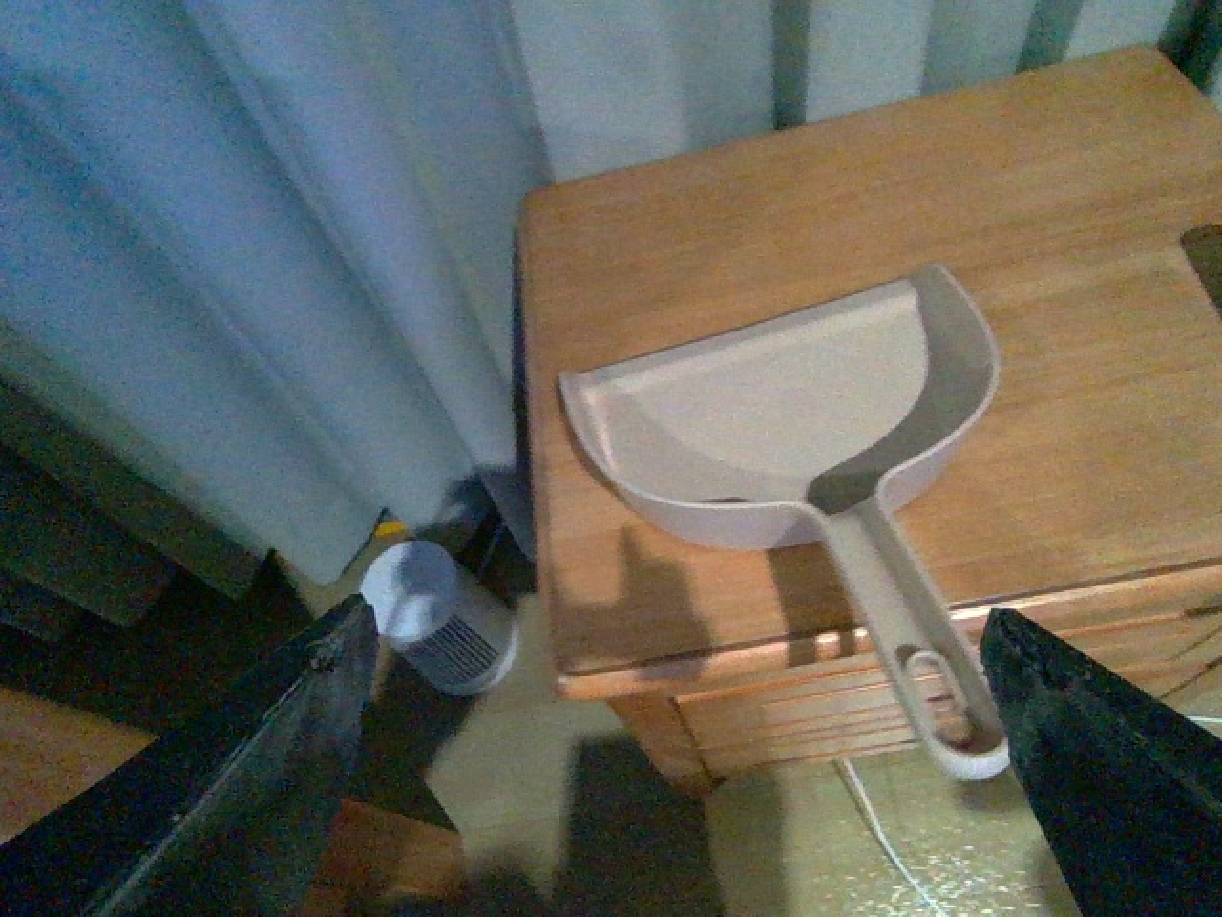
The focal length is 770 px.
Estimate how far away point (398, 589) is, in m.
0.835
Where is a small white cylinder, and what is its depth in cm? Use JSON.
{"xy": [443, 621], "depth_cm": 79.8}
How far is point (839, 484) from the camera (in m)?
0.403
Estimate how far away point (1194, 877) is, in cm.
7.0
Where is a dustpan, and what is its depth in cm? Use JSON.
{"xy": [783, 430], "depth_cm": 42.8}
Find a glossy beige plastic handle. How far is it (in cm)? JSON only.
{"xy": [944, 696], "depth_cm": 27.6}
